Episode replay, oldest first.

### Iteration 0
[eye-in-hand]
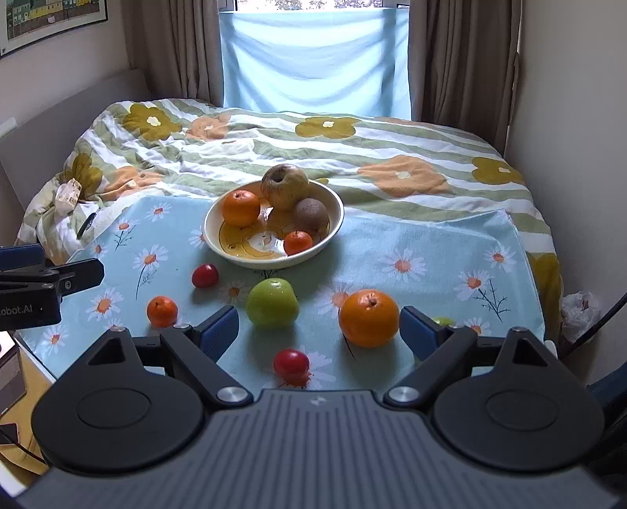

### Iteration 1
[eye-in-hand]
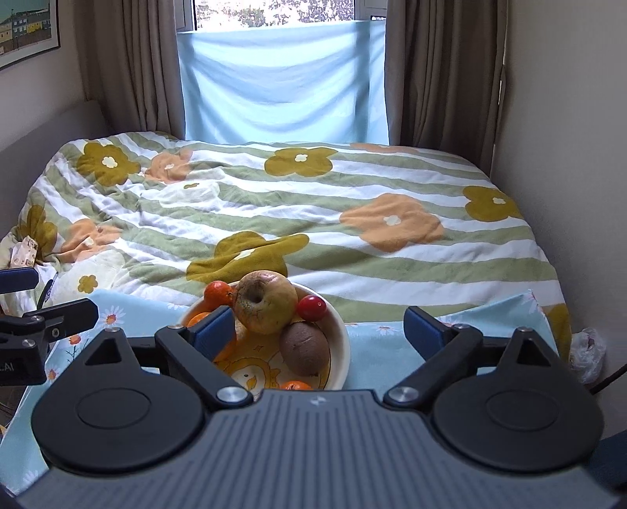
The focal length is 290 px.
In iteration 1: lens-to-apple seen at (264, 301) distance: 29.1 cm
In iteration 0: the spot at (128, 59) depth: 128.8 cm
